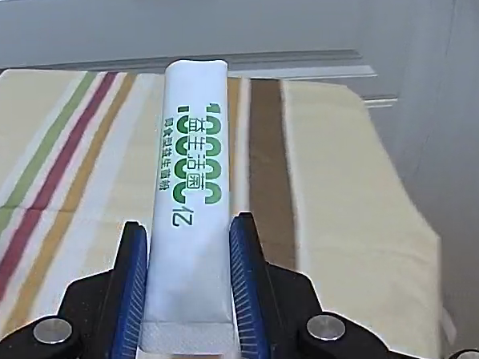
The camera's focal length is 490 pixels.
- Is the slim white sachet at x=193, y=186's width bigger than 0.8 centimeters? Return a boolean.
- true
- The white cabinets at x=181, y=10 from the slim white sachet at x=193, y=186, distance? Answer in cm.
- It's about 60.3 centimeters.
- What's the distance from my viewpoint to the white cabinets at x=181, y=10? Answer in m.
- 0.709 meters from the camera.
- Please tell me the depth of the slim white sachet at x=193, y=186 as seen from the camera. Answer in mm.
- It's about 131 millimeters away.
